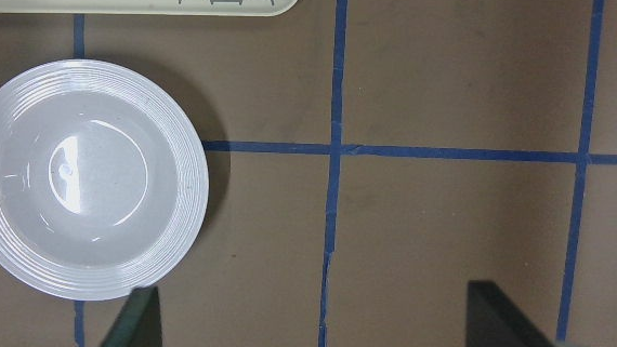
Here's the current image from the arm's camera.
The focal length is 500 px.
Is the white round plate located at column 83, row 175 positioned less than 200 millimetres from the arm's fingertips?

No

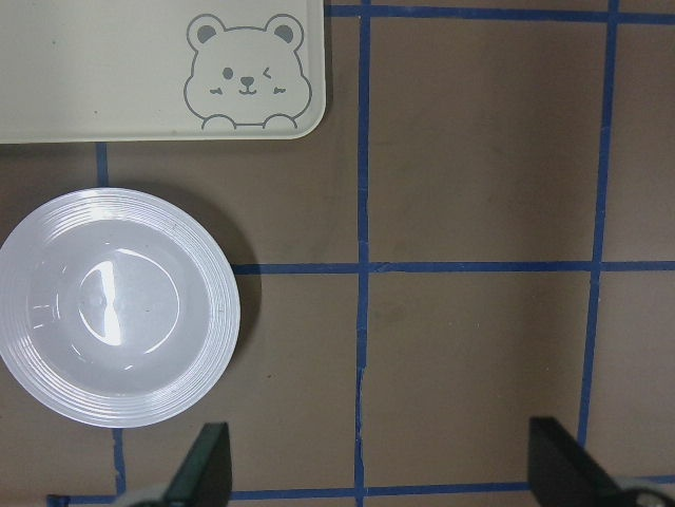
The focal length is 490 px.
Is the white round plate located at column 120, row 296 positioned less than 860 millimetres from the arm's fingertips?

Yes

